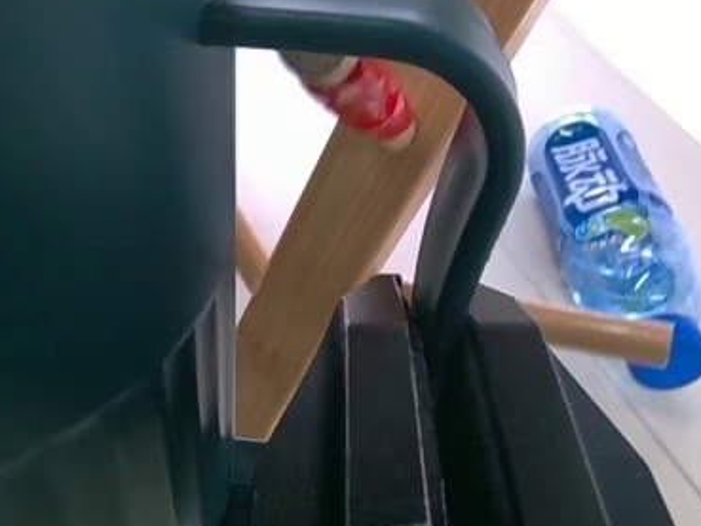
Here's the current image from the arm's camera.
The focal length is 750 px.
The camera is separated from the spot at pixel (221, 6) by 6.4 centimetres.
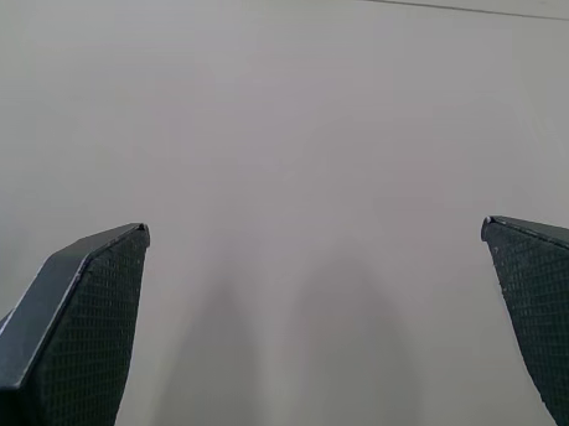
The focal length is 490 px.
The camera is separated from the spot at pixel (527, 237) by 8.7 centimetres.
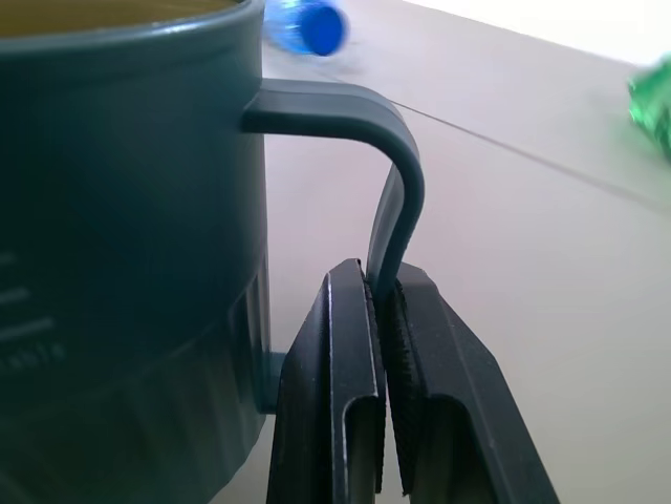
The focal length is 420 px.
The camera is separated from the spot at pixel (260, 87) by 6.6 centimetres.
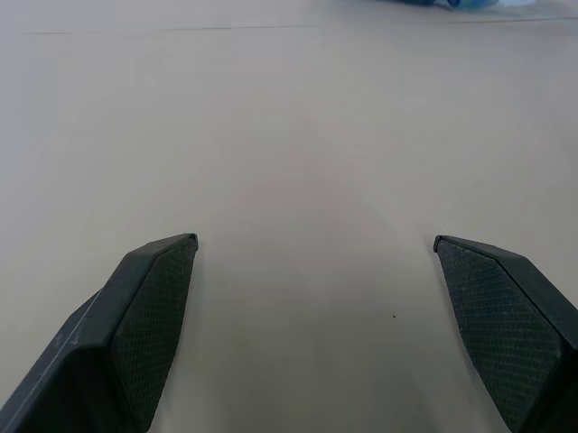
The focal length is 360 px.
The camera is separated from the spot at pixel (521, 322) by 6.3 centimetres.
